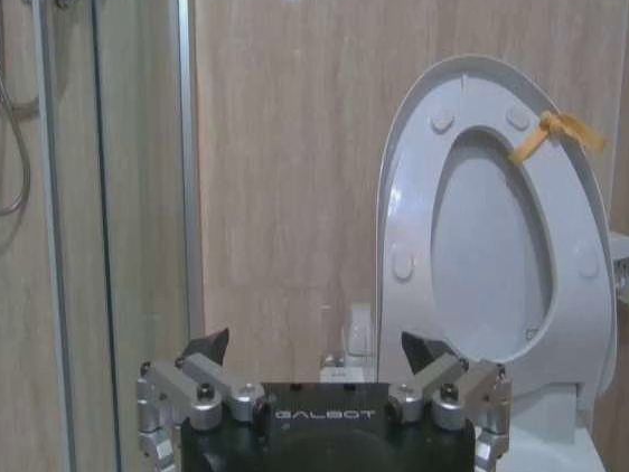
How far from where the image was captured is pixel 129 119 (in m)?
0.649

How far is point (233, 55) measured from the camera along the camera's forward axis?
910mm

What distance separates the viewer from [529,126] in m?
0.649

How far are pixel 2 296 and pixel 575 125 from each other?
1350 millimetres

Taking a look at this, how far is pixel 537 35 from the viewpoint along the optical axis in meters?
0.919

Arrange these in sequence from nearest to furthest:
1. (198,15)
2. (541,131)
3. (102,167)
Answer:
(102,167), (541,131), (198,15)

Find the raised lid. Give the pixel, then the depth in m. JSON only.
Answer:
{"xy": [499, 224], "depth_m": 0.673}

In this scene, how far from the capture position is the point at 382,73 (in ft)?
3.026

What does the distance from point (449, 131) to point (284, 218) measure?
0.447 metres

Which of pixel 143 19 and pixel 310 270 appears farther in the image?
pixel 310 270

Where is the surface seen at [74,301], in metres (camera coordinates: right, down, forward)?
(-0.346, 0.071, 0.508)

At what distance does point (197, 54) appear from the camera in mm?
904

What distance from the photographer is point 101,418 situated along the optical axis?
550 mm

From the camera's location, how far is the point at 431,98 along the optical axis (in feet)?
2.234

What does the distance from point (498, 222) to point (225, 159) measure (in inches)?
25.34

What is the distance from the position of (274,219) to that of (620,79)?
3.025ft

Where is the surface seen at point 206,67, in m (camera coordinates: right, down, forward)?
(-0.279, -0.324, 0.913)

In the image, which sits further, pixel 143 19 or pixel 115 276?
pixel 143 19

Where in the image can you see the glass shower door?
(109, 178)
